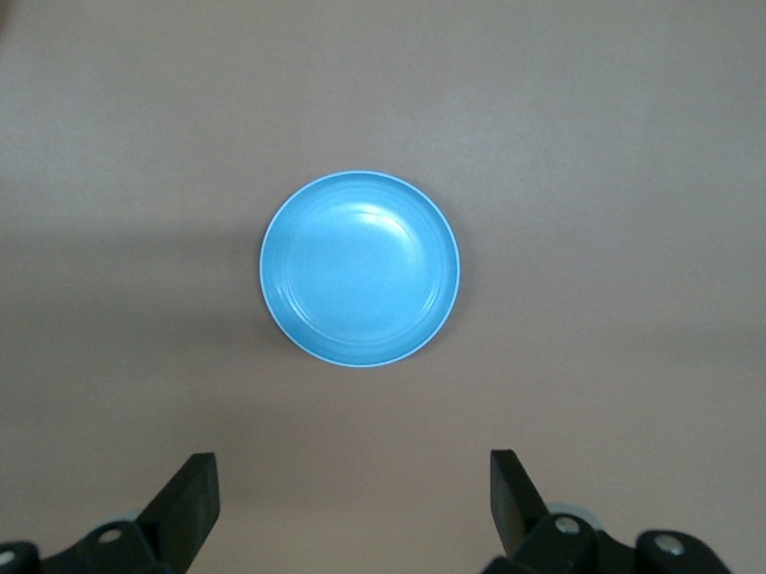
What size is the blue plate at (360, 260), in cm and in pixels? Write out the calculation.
True size ≈ 19.6 cm
Opposite edges: (260, 269), (459, 269)
Size in the image = 459 - 260 = 199 px
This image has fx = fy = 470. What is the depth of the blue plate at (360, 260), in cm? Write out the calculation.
Distance from the camera = focal length * true size / size in the image = 470 * 19.6 / 199 = 46.3 cm
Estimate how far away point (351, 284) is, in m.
0.476
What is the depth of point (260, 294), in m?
0.487
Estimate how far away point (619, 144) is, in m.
0.454
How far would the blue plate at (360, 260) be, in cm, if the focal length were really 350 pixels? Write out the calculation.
Distance from the camera = focal length * true size / size in the image = 350 * 19.6 / 199 = 34.5 cm
